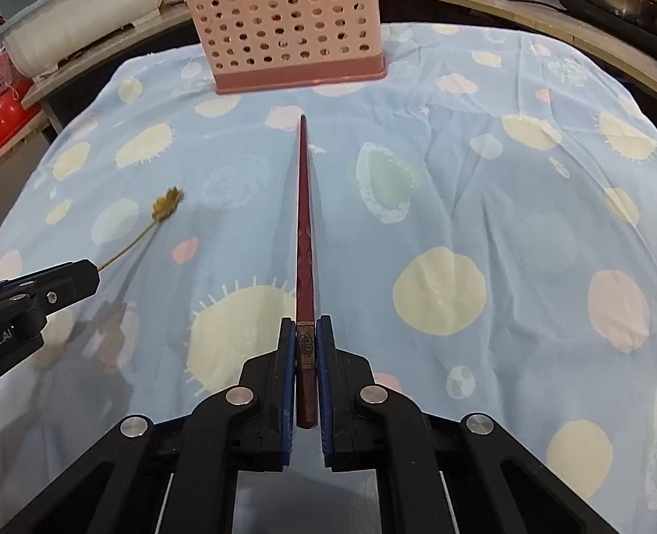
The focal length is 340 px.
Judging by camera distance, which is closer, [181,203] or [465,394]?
[465,394]

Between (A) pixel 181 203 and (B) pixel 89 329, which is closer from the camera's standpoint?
(B) pixel 89 329

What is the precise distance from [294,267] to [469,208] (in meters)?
0.105

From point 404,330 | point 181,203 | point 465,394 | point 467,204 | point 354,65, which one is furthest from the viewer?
point 354,65

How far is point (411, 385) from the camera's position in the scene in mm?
135

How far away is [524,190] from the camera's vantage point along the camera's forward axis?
0.607ft

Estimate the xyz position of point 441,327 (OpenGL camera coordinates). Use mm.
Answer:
(51, -28, -148)

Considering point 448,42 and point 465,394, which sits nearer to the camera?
point 465,394

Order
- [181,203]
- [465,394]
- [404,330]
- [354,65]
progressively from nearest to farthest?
[465,394] < [404,330] < [181,203] < [354,65]

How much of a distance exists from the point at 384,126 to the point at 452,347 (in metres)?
0.171

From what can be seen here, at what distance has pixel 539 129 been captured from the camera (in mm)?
213

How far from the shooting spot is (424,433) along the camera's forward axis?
0.212ft

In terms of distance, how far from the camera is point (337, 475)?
0.382ft

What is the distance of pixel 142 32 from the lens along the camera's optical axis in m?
0.466

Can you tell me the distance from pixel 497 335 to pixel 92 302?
22.7 centimetres

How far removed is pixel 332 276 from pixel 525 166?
0.149m

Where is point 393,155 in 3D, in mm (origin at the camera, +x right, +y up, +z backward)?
(44, 74, -219)

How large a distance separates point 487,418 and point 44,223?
1.138 feet

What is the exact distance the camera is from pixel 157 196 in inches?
9.08

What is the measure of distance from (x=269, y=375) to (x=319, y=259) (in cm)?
9.9

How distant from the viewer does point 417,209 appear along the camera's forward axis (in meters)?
0.190

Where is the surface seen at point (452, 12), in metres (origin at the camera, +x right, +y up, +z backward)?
(0.266, 0.511, -0.525)

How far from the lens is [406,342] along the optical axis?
14.7cm
